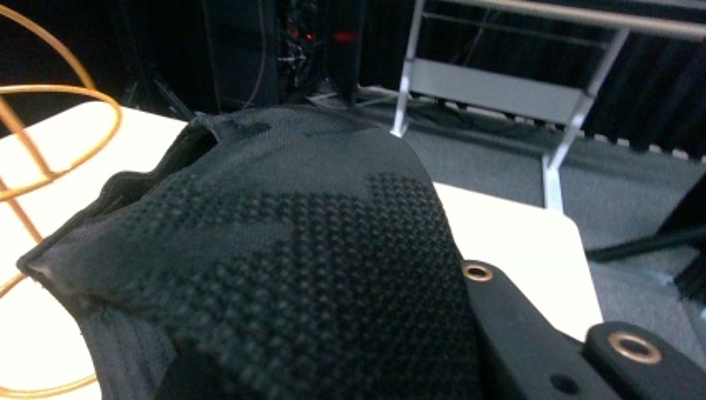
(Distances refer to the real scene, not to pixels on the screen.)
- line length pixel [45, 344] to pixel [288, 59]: 1.74 m
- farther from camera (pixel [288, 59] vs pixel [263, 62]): pixel [288, 59]
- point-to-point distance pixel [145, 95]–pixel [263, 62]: 0.52 m
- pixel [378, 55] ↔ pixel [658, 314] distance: 1.73 m
